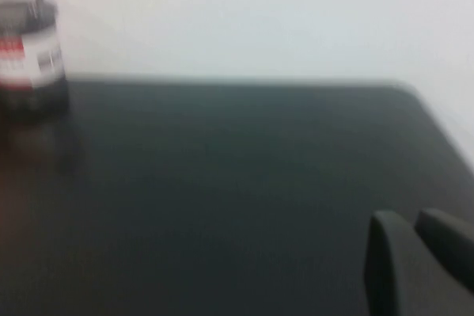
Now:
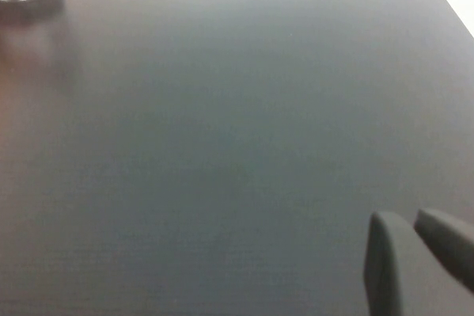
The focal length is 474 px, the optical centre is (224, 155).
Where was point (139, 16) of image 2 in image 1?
[140, 122]
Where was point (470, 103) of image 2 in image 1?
[447, 203]
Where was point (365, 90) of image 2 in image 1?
[349, 191]
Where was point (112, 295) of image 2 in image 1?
out of view
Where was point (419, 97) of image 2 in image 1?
[399, 197]
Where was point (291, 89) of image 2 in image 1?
[281, 191]
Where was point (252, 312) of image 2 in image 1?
out of view
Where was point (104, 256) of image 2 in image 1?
out of view
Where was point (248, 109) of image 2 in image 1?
[241, 212]
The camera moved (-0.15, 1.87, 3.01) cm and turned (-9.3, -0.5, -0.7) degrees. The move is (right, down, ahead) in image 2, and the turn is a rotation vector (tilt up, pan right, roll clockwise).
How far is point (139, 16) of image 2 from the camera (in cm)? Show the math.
In image 1: (140, 122)
Lens distortion: small
Without the rotation = (140, 122) rotated by (9.3, 0.5, 0.7) degrees = (143, 42)
Parallax in y = 42 - 16 = 26 px
Pixels from centre = 42 - 155 = -113 px
Depth = (focal length × move down - pixels from centre × move ahead) / parallax = (474 × 1.87 - (-113) × 3.01) / 26 = (886.38 - (-340.13)) / 26 = 1226.51 / 26 = 47.2 cm
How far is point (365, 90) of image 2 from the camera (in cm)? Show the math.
In image 1: (349, 191)
Lens distortion: small
Without the rotation = (349, 191) rotated by (9.3, 0.5, 0.7) degrees = (354, 115)
Parallax in y = 115 - 90 = 25 px
Pixels from centre = 115 - 155 = -40 px
Depth = (focal length × move down - pixels from centre × move ahead) / parallax = (474 × 1.87 - (-40) × 3.01) / 25 = (886.38 - (-120.4)) / 25 = 1006.78 / 25 = 40.3 cm
